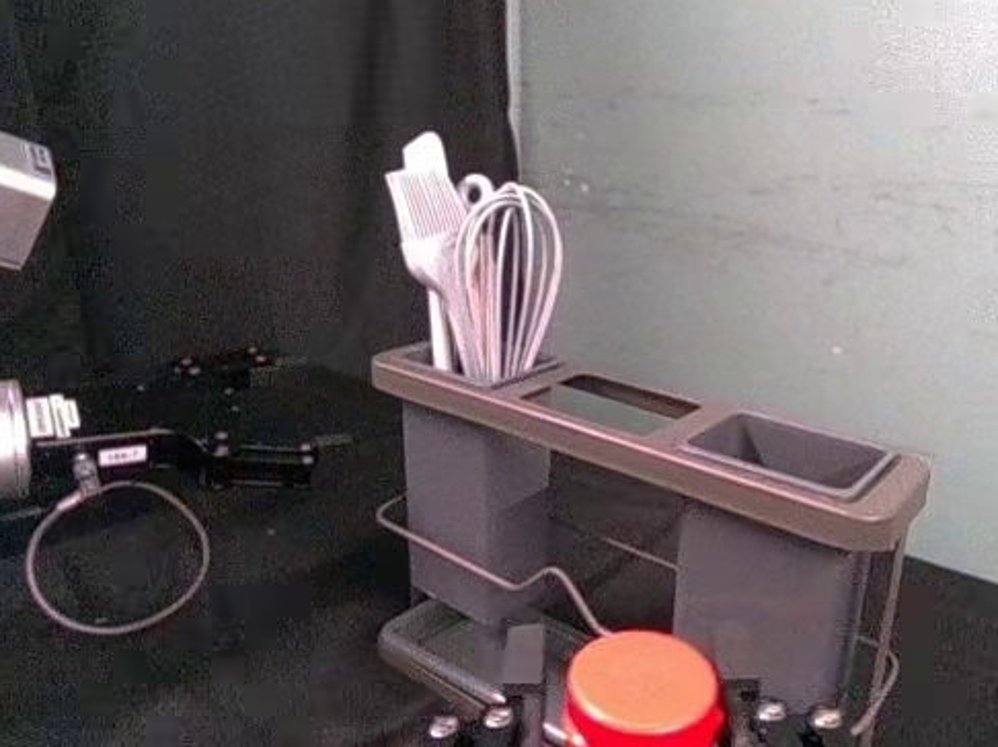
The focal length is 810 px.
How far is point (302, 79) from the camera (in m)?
0.854
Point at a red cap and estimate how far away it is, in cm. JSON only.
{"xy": [643, 723], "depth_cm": 13.3}
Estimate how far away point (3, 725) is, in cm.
36.5
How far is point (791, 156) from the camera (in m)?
0.803
